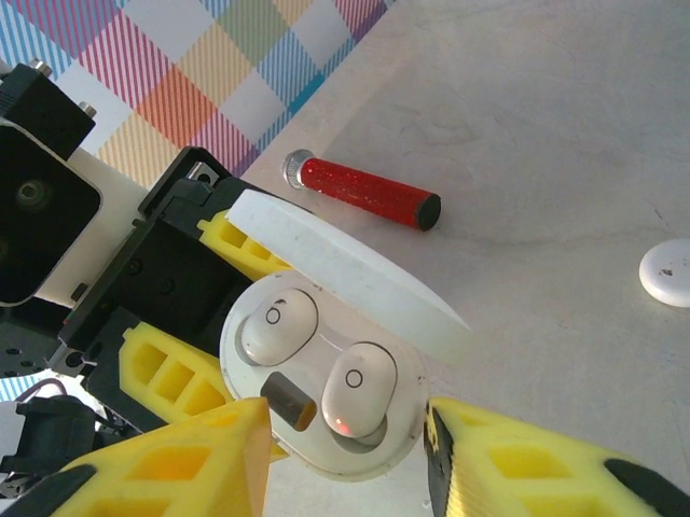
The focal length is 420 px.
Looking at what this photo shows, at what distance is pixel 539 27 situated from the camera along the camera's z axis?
0.492m

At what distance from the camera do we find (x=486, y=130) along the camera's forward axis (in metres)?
0.457

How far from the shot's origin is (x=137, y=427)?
117mm

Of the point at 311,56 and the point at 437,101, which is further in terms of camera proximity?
the point at 311,56

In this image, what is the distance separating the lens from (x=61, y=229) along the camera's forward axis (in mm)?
120

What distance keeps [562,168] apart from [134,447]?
0.416 meters

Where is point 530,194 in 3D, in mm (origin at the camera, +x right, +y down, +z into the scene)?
(178, -61, 392)

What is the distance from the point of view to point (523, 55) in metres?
0.483

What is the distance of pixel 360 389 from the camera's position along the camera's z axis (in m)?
0.094

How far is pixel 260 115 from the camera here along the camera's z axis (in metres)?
0.709

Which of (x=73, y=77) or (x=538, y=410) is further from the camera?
(x=73, y=77)

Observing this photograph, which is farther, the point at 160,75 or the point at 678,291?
the point at 160,75

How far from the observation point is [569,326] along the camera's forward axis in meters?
0.320

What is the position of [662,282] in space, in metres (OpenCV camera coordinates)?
(0.220, 0.015, 0.286)

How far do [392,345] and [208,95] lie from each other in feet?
2.127

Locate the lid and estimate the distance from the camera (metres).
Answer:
(345, 269), 0.076 metres

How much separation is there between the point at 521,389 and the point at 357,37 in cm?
66.6

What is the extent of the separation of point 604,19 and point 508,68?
10.2cm
